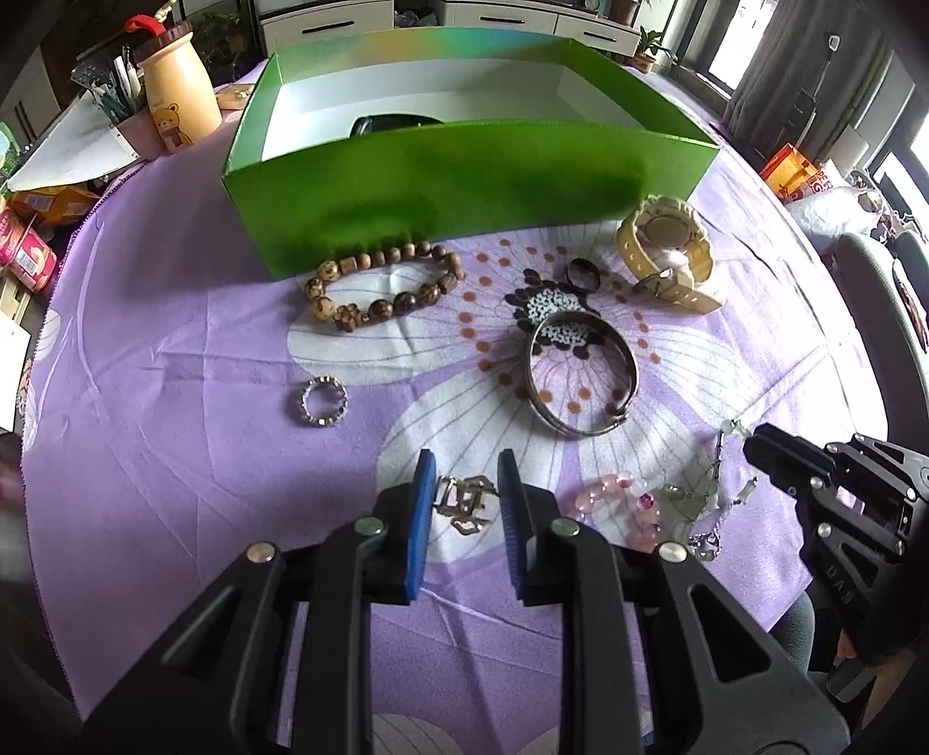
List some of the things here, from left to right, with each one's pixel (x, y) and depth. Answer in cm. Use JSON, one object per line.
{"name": "green box", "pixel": [340, 147], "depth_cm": 11.1}
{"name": "brown wooden bead bracelet", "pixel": [348, 318], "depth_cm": 15.4}
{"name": "black object", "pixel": [368, 124], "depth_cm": 18.6}
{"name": "black ring", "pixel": [578, 264], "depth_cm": 18.7}
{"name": "silver ring", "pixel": [619, 412], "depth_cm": 15.5}
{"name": "pink bead bracelet", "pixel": [638, 509], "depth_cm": 13.7}
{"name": "beige wristwatch", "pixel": [663, 242], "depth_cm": 19.5}

